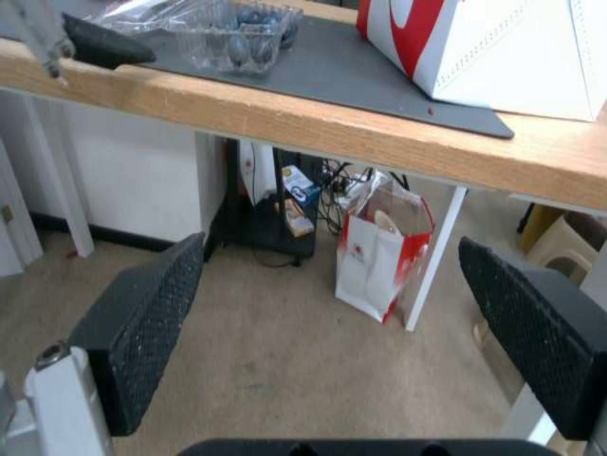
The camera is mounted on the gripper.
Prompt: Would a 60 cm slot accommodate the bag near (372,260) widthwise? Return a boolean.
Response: true

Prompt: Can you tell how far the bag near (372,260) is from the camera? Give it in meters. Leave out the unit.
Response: 1.07

